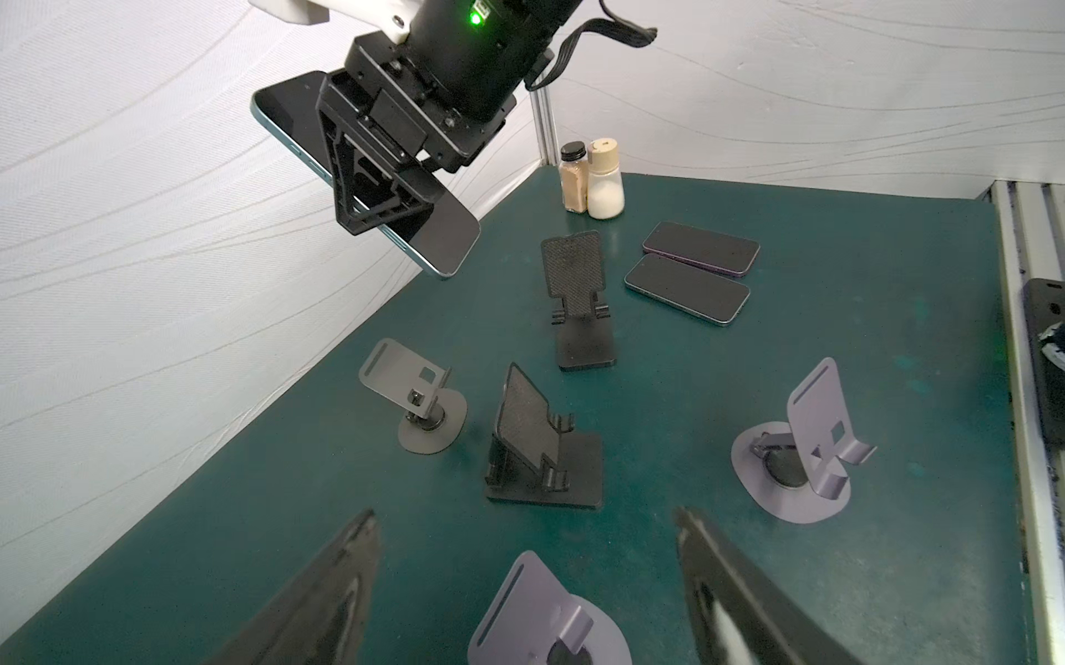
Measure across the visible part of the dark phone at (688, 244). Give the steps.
True span: about 14.6 cm
Edges: (649, 235), (753, 260)
Span in pixels = sqrt((753 - 649)^2 + (260 - 235)^2) = 107 px
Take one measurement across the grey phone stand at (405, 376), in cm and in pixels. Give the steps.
True span: about 13.4 cm
Edges: (382, 339), (449, 444)
Span in pixels = sqrt((449 - 382)^2 + (444 - 339)^2) = 125 px
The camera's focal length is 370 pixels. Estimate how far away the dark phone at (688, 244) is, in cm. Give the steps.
Depth = focal length * true span / span in pixels = 370 * 14.6 / 107 = 50.5 cm
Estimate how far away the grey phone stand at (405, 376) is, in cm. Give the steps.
Depth = focal length * true span / span in pixels = 370 * 13.4 / 125 = 39.7 cm
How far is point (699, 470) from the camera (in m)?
0.34
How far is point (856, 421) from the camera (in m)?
0.34
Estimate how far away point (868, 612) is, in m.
0.26
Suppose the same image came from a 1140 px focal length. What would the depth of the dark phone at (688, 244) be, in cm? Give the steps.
Depth = focal length * true span / span in pixels = 1140 * 14.6 / 107 = 155.6 cm
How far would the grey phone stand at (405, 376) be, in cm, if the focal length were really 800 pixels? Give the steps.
Depth = focal length * true span / span in pixels = 800 * 13.4 / 125 = 85.8 cm
